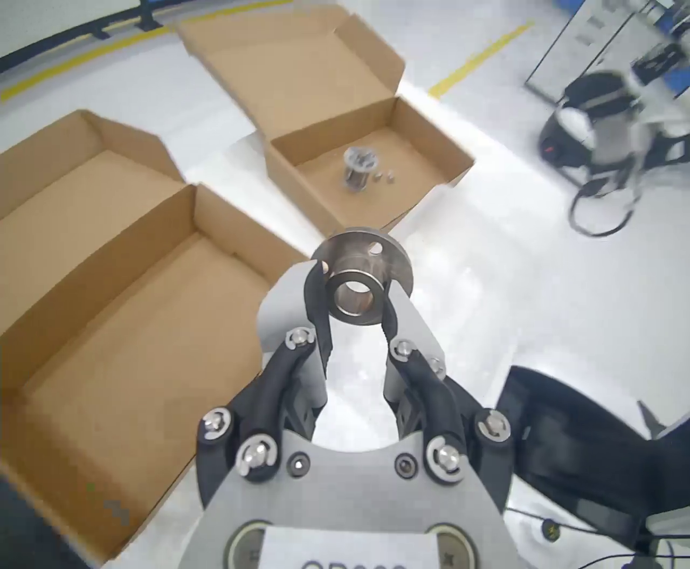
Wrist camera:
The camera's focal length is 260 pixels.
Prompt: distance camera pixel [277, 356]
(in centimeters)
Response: Around 9.1 centimeters

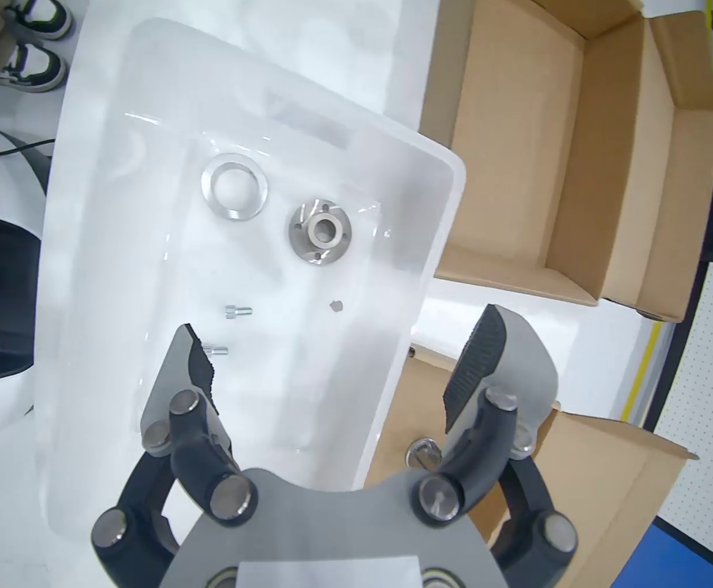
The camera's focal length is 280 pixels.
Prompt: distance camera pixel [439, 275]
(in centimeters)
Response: Around 22.6 centimeters

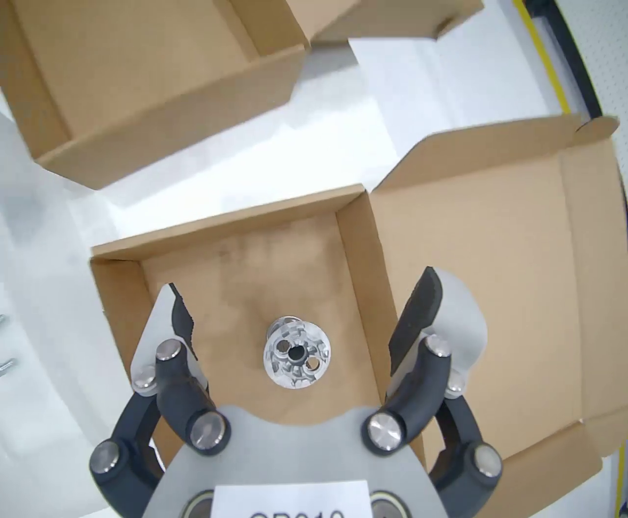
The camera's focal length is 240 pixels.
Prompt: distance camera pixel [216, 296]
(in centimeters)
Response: Around 23.6 centimeters

